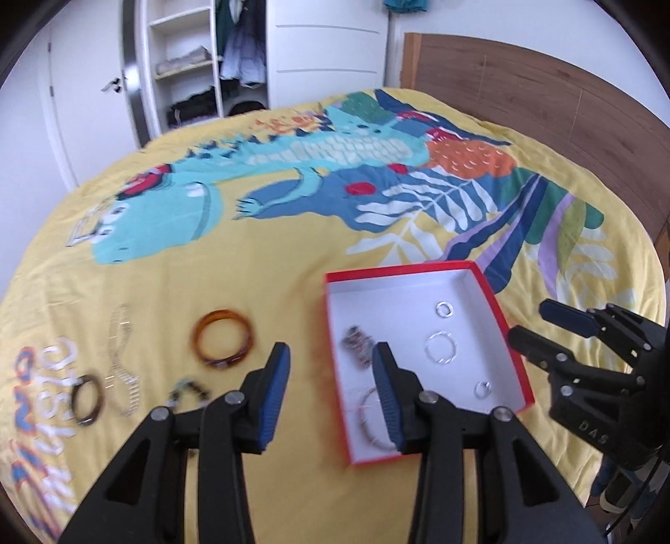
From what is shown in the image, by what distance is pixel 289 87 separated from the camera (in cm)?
114.6

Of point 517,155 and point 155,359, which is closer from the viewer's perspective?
point 155,359

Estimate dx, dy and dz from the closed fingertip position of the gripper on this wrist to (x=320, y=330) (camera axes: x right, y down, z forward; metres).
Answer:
(-0.012, 0.020, 0.157)

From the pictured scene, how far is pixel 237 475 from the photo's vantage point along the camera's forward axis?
0.047 metres

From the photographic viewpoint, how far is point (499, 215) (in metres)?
0.432

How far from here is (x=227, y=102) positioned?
126.6 cm

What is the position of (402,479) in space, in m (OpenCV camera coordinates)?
(0.067, 0.186, 0.182)

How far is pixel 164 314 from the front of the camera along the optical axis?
290 mm

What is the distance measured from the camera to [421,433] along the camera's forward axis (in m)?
0.065

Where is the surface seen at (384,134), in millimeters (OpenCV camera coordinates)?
(169, -472, 717)

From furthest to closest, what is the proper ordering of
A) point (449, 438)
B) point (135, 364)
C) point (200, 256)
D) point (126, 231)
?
1. point (126, 231)
2. point (200, 256)
3. point (135, 364)
4. point (449, 438)

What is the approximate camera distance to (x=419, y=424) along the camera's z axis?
2.68 inches

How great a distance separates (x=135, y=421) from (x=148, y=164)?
2.679 ft

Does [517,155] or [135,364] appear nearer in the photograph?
[135,364]

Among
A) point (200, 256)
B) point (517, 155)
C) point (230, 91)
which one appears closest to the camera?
point (200, 256)

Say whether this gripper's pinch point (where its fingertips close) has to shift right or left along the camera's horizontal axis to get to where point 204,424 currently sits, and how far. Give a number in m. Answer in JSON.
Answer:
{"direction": "left", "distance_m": 0.037}

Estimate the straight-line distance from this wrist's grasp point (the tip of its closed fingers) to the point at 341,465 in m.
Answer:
0.151

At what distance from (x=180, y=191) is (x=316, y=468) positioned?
23.50 inches

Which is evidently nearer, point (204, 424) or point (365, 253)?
point (204, 424)

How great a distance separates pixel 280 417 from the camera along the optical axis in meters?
0.223

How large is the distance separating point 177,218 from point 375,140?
0.591 metres

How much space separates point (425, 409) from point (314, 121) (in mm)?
971

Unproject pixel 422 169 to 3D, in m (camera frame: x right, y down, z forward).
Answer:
(0.223, -0.276, 0.560)

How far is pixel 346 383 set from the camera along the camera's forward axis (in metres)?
0.249

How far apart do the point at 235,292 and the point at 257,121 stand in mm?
896

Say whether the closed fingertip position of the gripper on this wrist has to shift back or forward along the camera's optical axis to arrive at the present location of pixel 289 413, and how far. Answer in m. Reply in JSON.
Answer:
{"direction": "forward", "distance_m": 0.096}

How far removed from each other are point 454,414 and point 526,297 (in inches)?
14.14
